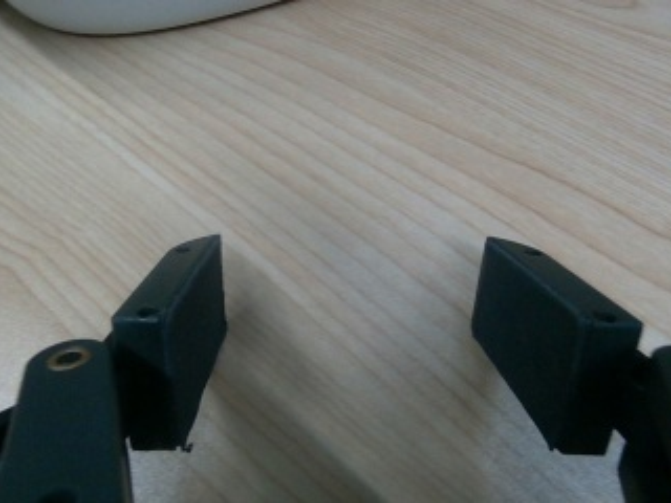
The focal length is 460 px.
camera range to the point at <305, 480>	3.6 inches
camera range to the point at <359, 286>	4.5 inches
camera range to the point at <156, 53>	6.0 inches
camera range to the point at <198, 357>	2.9 inches
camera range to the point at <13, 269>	4.3 inches
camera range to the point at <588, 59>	6.3 inches
